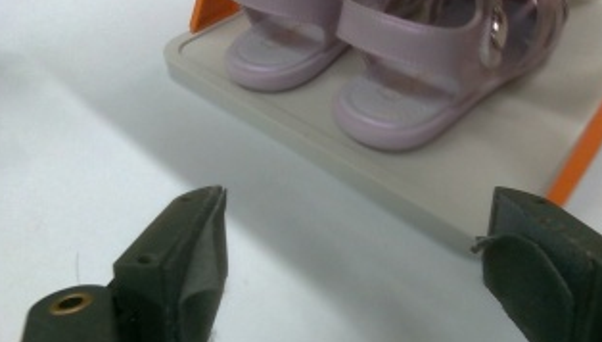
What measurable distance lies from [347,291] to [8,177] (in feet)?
0.59

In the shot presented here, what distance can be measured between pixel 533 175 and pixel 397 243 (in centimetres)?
6.8

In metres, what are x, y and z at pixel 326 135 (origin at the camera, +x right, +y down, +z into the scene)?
(0.013, -0.017, 0.208)

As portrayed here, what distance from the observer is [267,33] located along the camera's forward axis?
0.25 metres

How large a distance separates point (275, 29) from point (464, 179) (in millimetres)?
141

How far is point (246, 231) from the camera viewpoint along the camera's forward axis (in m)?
0.18

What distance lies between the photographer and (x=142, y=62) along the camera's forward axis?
0.932 feet

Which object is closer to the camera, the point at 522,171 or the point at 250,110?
the point at 522,171

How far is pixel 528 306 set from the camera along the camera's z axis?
8.1cm

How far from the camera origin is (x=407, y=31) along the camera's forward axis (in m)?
0.17

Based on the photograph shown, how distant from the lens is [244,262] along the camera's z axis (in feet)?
0.56

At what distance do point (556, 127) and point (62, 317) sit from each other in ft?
0.71

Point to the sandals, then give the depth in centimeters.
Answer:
(392, 31), 17.2 centimeters

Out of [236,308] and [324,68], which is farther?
[324,68]

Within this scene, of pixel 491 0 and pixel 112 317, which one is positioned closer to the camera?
pixel 112 317

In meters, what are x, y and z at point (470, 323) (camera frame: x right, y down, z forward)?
(0.062, 0.055, 0.147)

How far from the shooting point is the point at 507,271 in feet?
0.29

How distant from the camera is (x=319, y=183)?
199 millimetres
